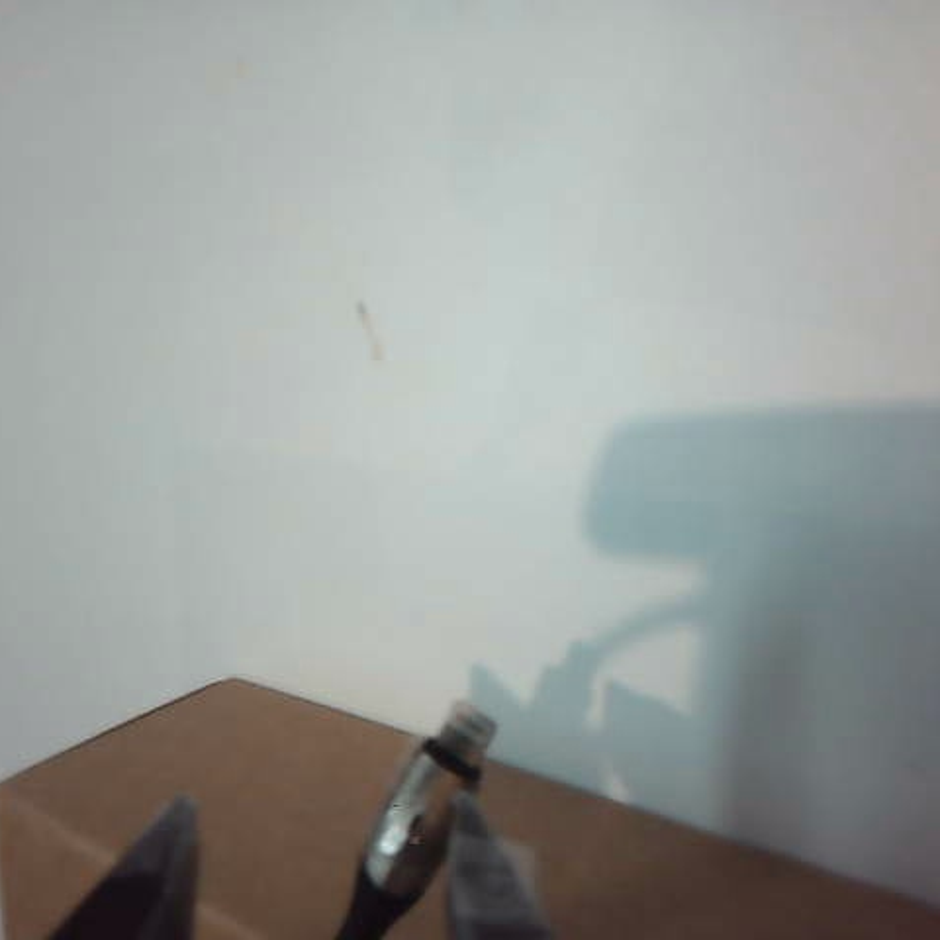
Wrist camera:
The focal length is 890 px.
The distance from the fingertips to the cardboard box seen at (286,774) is 92 mm.
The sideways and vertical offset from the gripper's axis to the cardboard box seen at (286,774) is 17 mm to the left and 63 mm down.
